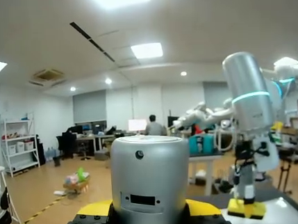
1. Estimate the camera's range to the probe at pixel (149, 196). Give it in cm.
7 centimeters.
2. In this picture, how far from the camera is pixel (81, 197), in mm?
1835 millimeters.
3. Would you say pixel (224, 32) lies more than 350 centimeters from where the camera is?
No.
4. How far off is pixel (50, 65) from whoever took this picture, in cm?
285 centimeters.
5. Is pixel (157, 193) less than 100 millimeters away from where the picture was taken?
Yes.
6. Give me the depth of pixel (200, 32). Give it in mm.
2283 millimeters.
